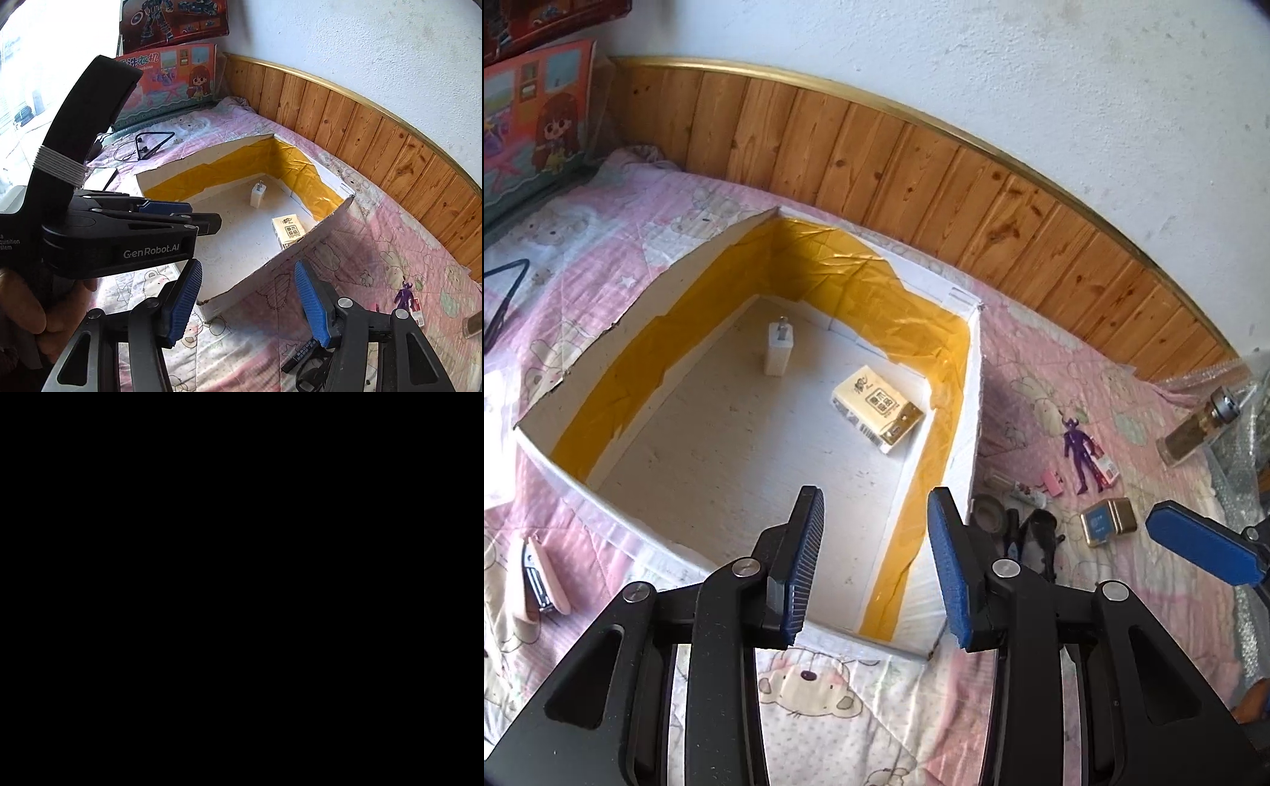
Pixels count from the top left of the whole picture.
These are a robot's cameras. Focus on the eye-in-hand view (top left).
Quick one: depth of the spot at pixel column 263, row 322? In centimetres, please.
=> The depth is 25.4 cm.
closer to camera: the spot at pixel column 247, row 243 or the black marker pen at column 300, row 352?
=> Should be the black marker pen at column 300, row 352.
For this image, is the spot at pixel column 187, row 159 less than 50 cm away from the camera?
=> yes
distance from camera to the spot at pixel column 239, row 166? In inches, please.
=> Looks like 16.7 in.
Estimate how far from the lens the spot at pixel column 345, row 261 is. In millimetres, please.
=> It's roughly 337 mm from the lens.
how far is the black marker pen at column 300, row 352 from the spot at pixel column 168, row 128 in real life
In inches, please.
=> Somewhere around 27.0 in.
